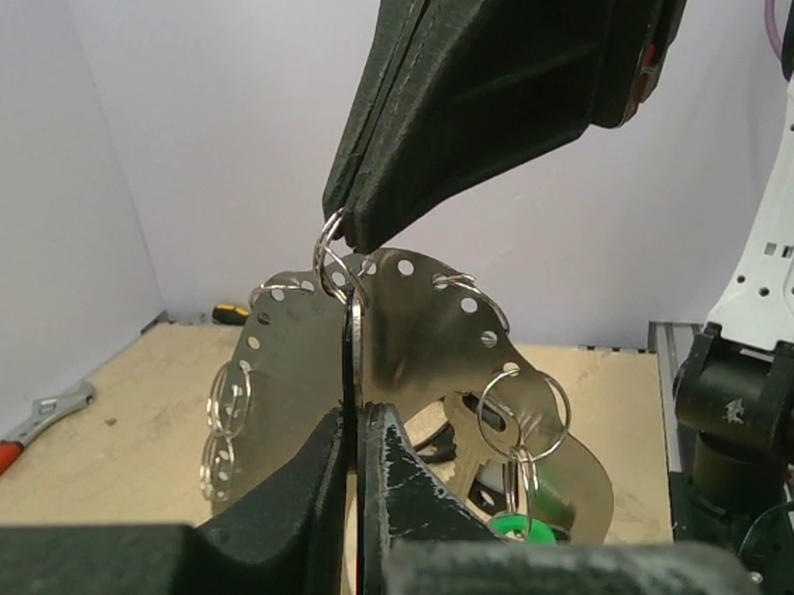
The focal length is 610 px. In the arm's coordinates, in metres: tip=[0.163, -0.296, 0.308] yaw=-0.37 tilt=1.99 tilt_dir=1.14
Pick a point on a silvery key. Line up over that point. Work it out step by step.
Silvery key: at (476, 443)
Going straight down, the gripper lands at: (363, 413)
Error right in the image ≈ 0.027 m
Error up in the image ≈ 0.006 m (as if seen from straight overhead; perspective puts the point's pixel below the landing spot)
Image right, in the arm's axes = (cos(yaw), sin(yaw)) = (cos(-0.37), sin(-0.37)) = (0.932, -0.362)
Image up, in the arm's axes = (-sin(yaw), cos(yaw)) = (0.362, 0.932)
Move = error right × image right + error up × image up = 0.027 × (0.932, -0.362) + 0.006 × (0.362, 0.932) = (0.027, -0.004) m
New position = tip + move = (0.163, -0.296) + (0.027, -0.004) = (0.190, -0.300) m
Distance to move = √(0.027² + (-0.004)²) = 0.027 m
Lined up before moving (within 0.02 m)? 0.027 ≥ 0.02, so no
